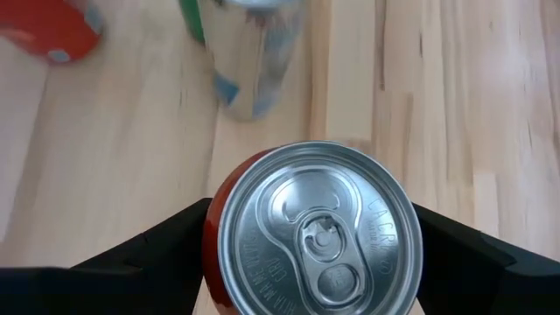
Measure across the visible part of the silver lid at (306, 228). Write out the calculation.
Actual size ≈ 5.4 cm
Edges: (220, 228), (419, 228)
Size in pixels = 419 − 220 = 199 px
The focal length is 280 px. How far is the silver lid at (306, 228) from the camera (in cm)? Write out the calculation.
Distance = focal length × actual size / size in pixels = 280 × 5.4 / 199 = 7.6 cm
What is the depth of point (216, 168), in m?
0.230
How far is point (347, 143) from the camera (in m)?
0.246
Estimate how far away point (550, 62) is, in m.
0.287
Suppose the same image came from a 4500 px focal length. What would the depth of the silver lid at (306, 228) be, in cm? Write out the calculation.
Distance = focal length × actual size / size in pixels = 4500 × 5.4 / 199 = 122.1 cm
